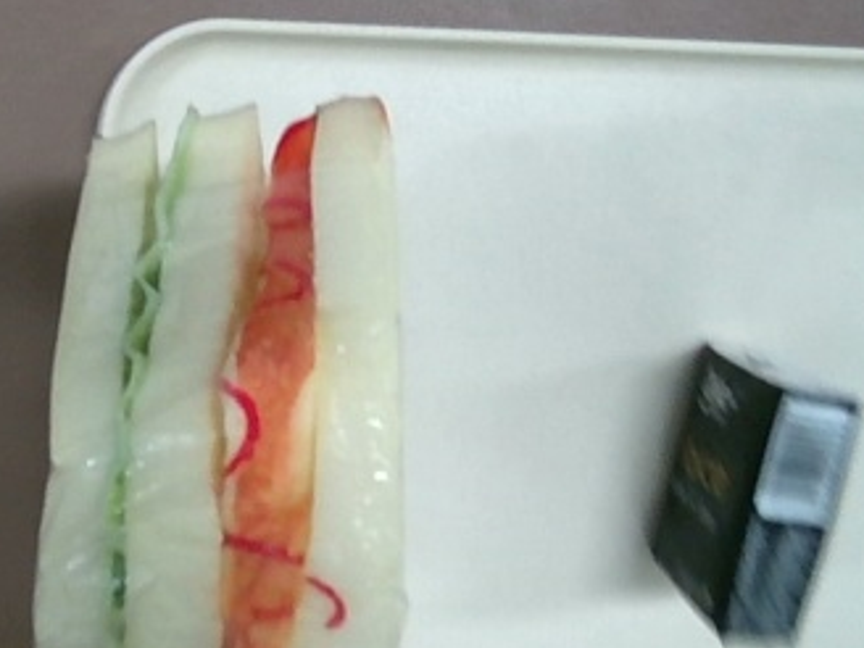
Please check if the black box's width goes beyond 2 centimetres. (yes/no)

yes

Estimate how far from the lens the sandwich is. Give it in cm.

11.9

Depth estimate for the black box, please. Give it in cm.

28.1

